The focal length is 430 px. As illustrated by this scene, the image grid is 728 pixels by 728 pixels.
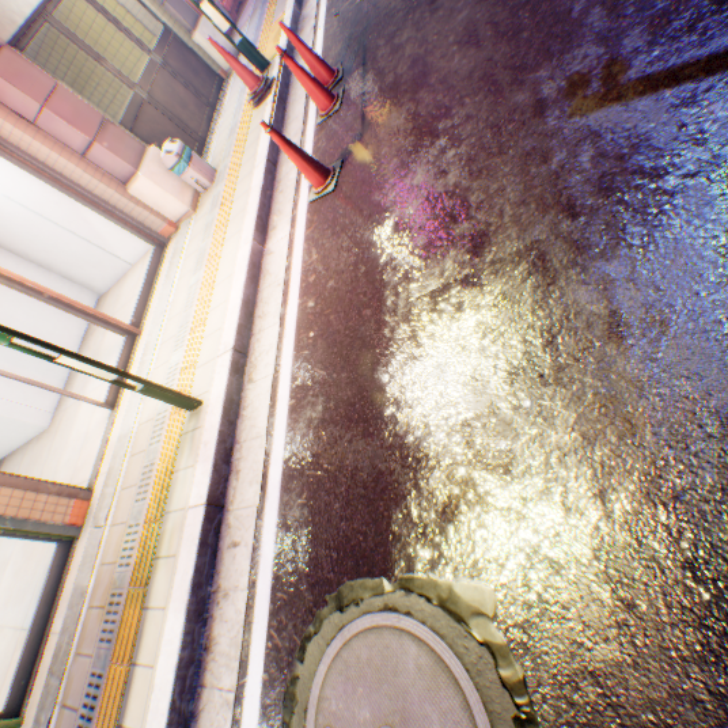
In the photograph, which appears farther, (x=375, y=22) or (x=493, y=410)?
(x=375, y=22)

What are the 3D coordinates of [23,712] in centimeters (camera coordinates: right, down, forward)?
(-306, 312, 377)

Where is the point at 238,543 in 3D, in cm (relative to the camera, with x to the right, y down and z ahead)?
(-92, 130, 311)

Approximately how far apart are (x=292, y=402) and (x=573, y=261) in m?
2.13

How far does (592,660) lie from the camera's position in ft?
5.30

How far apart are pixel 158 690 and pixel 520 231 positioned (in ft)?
12.0

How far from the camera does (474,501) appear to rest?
6.98 ft

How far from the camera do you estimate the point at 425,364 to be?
2657mm

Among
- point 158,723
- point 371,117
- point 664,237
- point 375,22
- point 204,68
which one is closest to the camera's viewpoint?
point 664,237

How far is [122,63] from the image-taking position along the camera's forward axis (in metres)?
8.19

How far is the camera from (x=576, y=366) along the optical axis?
6.80 ft

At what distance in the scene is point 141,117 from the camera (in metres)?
6.42

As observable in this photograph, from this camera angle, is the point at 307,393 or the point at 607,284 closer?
the point at 607,284

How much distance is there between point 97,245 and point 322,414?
21.0 feet

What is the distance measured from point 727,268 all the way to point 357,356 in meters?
2.00

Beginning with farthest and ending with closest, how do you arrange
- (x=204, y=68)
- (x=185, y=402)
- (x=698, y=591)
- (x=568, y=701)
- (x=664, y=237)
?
(x=204, y=68)
(x=185, y=402)
(x=664, y=237)
(x=568, y=701)
(x=698, y=591)

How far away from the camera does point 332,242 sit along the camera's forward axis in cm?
392

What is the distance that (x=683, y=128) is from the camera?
86.4 inches

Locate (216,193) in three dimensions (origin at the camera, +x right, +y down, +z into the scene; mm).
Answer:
(-2100, -2413, 6054)

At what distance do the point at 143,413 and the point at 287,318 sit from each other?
2.14 m

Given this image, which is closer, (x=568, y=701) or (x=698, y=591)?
(x=698, y=591)

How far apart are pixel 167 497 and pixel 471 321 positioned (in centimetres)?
289

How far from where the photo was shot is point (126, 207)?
6091mm
